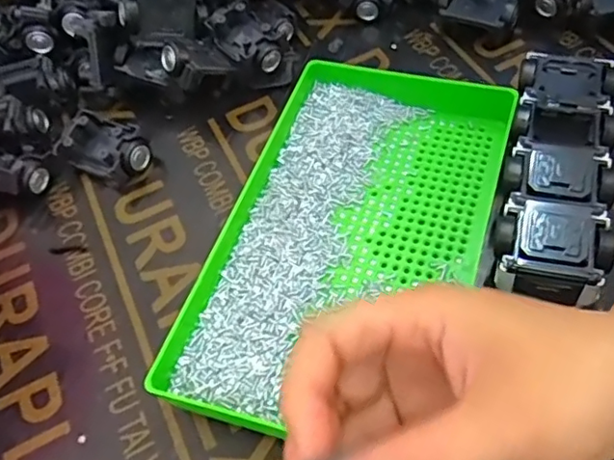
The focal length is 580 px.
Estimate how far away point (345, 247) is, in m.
0.335
